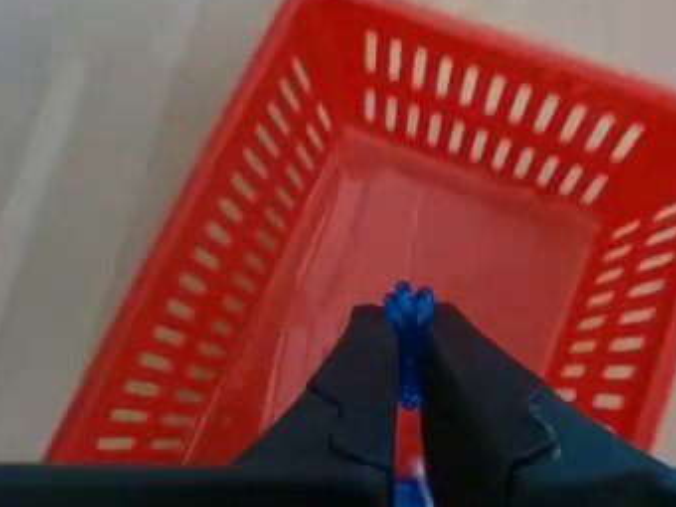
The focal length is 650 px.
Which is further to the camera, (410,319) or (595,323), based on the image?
(595,323)

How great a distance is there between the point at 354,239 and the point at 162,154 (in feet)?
0.239

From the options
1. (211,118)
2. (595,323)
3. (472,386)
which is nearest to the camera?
(472,386)

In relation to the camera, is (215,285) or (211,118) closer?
(215,285)

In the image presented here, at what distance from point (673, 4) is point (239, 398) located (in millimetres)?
189

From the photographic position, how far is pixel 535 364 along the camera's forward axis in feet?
0.607

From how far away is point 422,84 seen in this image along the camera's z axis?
0.575 feet

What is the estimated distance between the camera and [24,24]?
0.771 ft

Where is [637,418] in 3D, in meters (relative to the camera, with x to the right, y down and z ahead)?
(0.061, 0.033, 0.131)

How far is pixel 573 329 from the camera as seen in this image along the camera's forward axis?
0.181m

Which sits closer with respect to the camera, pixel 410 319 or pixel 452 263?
pixel 410 319

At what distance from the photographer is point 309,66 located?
17.3cm

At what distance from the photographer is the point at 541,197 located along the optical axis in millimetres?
195

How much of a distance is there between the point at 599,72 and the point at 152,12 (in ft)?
0.524

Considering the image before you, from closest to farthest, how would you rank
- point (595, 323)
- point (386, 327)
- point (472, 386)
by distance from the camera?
point (472, 386), point (386, 327), point (595, 323)

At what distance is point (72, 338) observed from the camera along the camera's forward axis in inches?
8.06

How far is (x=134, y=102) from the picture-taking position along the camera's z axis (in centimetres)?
22.2

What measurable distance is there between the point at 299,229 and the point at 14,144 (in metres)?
0.108

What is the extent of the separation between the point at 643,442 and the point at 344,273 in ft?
0.313

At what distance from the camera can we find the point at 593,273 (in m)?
0.184

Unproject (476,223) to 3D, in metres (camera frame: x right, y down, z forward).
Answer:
(0.042, -0.009, 0.196)

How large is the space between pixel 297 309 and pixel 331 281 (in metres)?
0.013

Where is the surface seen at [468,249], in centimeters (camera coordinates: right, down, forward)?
(3.9, -0.1, 19.5)
